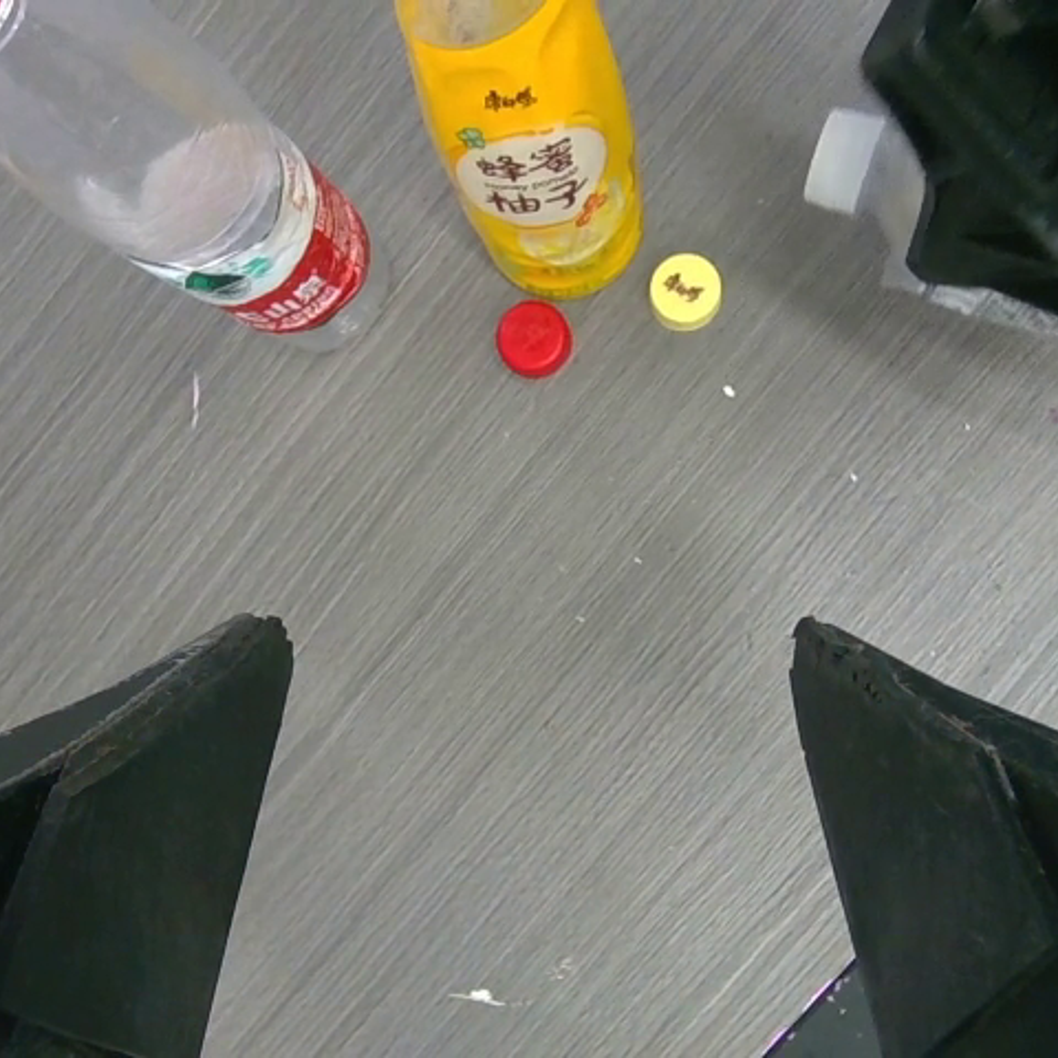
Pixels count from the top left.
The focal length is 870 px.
Width across the red cap @ column 534, row 331, please. [centimetres] Roughly is fine. Reply in plain English.

The real width of the red cap @ column 534, row 331 is roughly 3 centimeters.

Which is closer to the camera if you compare the yellow bottle and the red cap @ column 534, row 331? Reply in plain English.

Of the yellow bottle and the red cap @ column 534, row 331, the camera is closer to the yellow bottle.

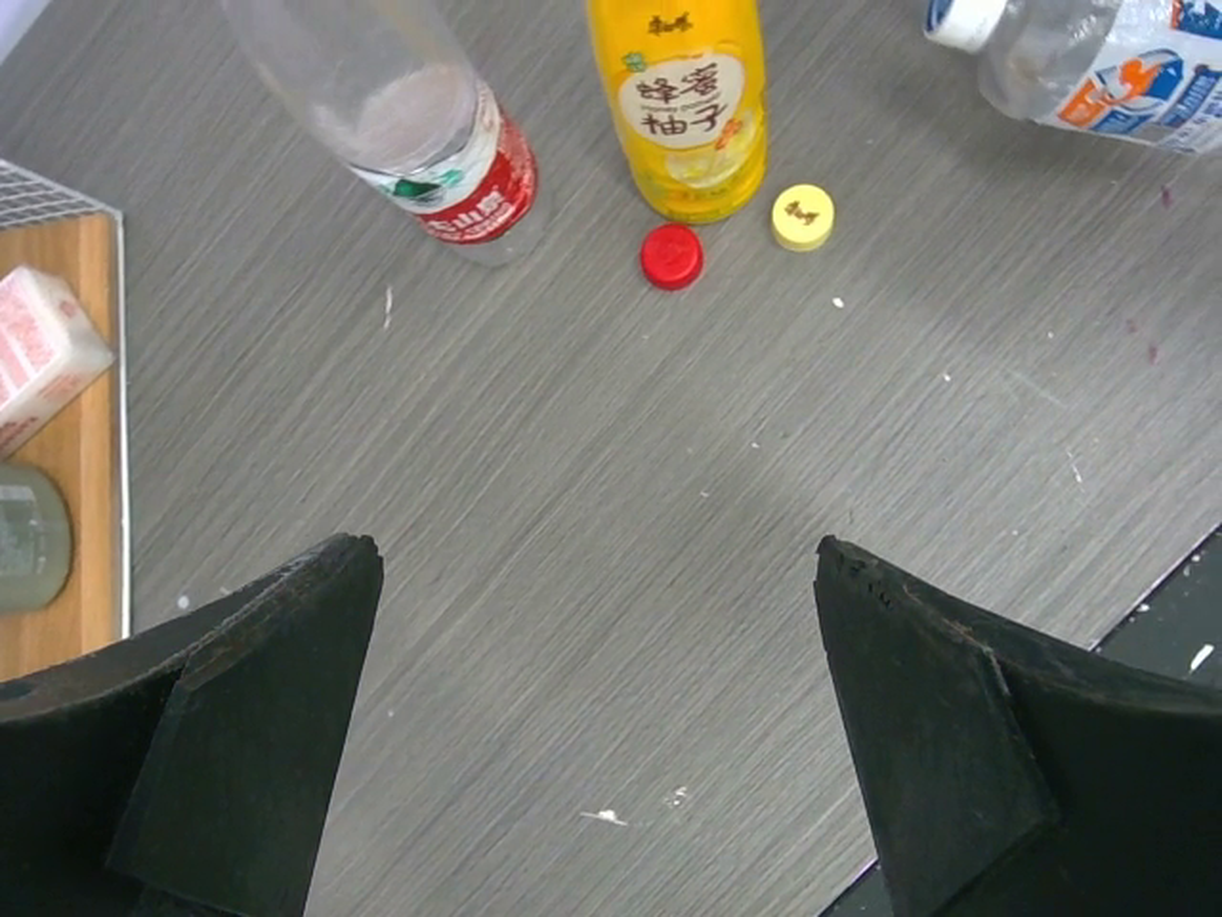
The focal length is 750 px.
Which is closer to the camera if you compare the yellow bottle and the red cap? Reply in plain English.

Of the yellow bottle and the red cap, the camera is closer to the yellow bottle.

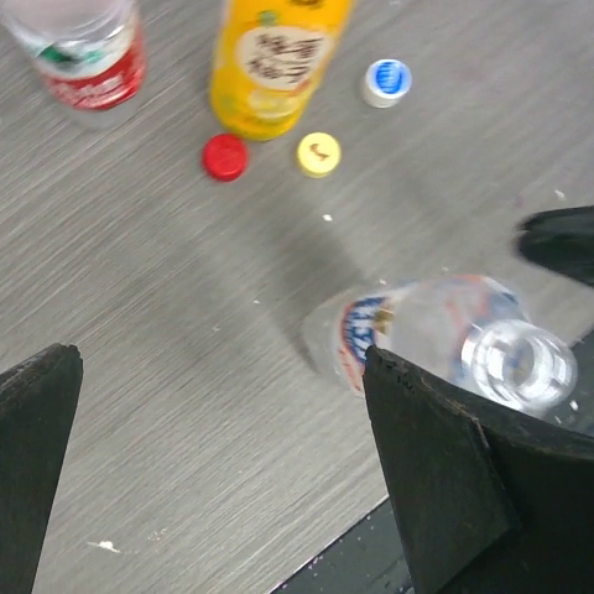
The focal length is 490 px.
Which is closer to the camera if you compare the yellow juice bottle and the red cap @ column 224, row 160? Reply in plain English.

Of the yellow juice bottle and the red cap @ column 224, row 160, the camera is closer to the yellow juice bottle.

